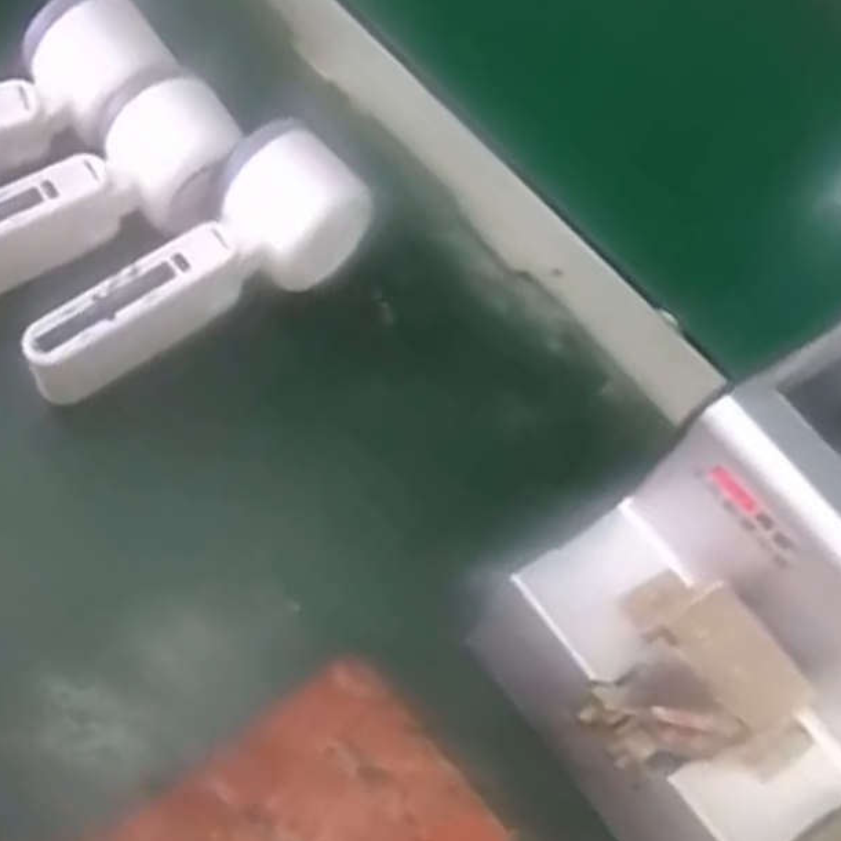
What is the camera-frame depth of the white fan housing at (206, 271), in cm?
48.0
